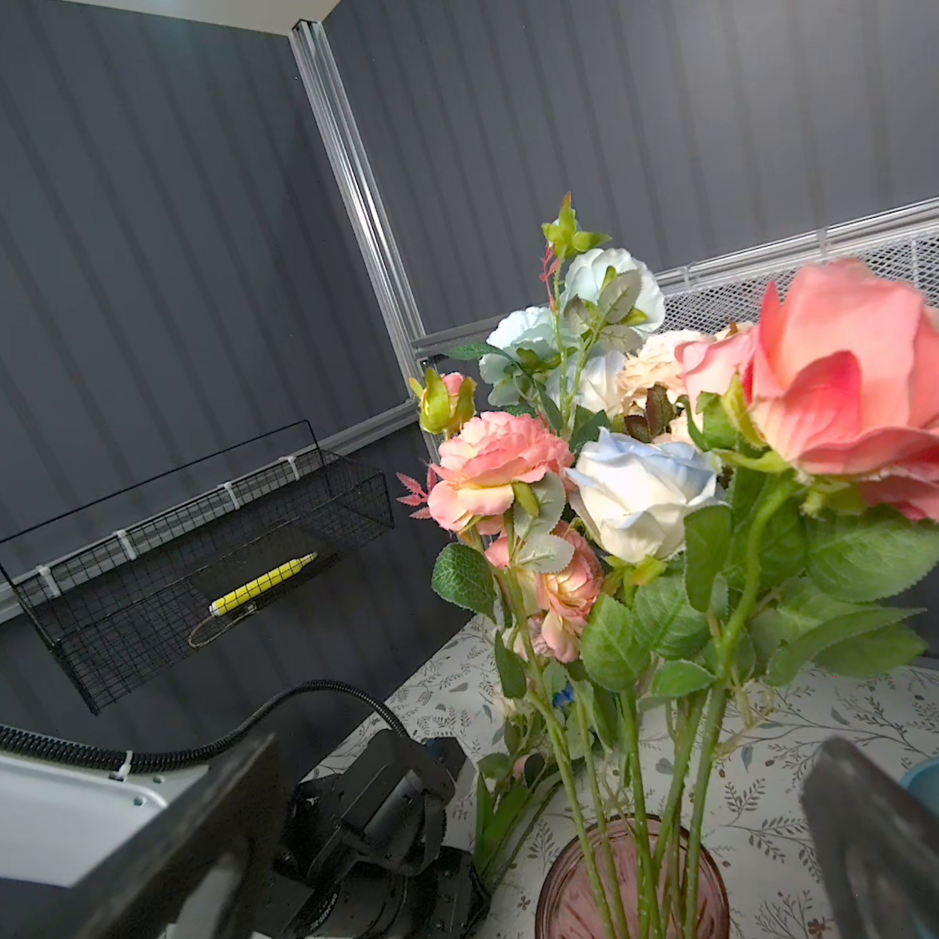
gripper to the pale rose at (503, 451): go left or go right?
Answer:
left
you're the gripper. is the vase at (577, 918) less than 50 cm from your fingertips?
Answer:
yes
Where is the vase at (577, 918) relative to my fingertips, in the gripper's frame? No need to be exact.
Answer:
right by 1 cm, down by 25 cm, forward by 10 cm
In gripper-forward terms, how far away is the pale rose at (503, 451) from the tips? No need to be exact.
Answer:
approximately 16 cm
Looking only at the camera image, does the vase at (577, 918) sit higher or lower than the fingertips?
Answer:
lower
